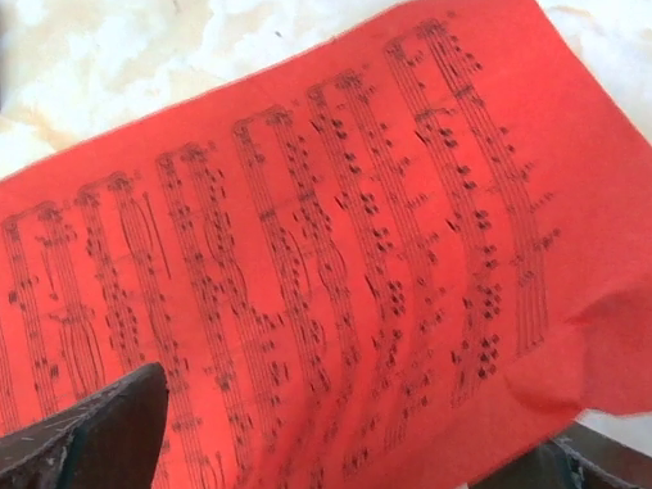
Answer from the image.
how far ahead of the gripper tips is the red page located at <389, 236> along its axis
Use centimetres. approx. 7cm
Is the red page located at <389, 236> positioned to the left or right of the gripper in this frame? right
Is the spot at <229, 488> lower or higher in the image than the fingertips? lower
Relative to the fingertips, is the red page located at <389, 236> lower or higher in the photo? higher
